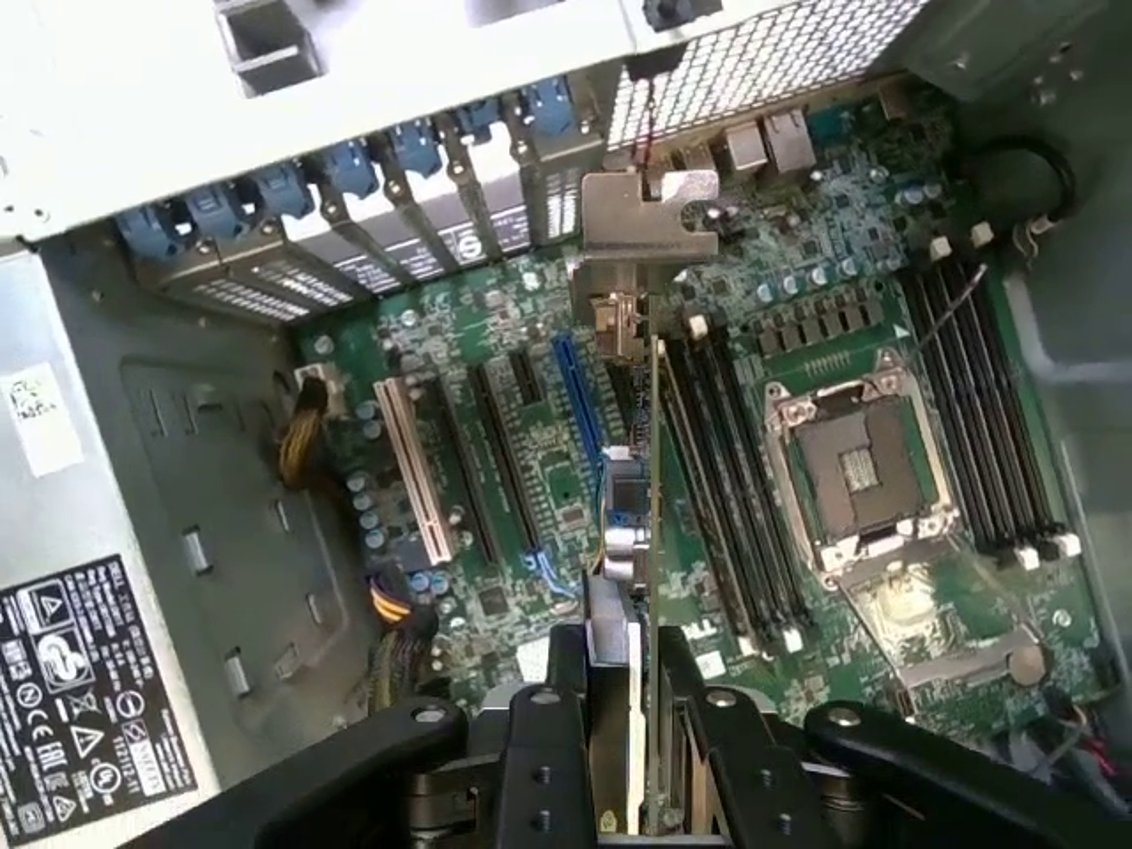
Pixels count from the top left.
[INFO] the CPU socket located at (x=851, y=446) width (metres): 0.077
